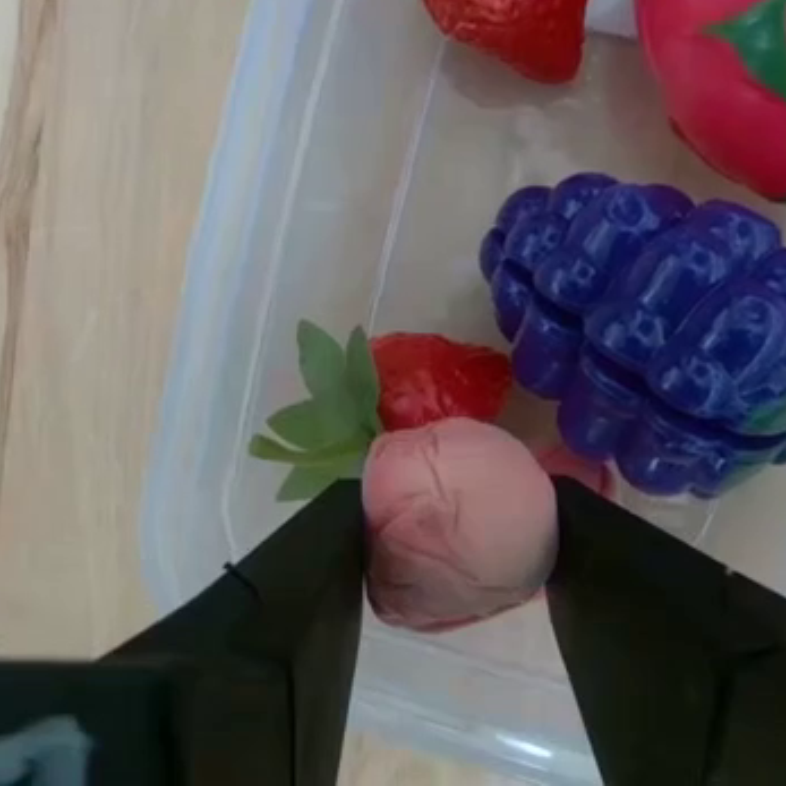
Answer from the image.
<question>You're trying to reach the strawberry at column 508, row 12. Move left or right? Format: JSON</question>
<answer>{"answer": "right"}</answer>
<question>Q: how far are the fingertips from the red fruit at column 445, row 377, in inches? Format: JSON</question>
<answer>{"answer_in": 1.2}</answer>
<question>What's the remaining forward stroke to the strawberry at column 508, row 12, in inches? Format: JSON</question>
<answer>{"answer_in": 1.9}</answer>
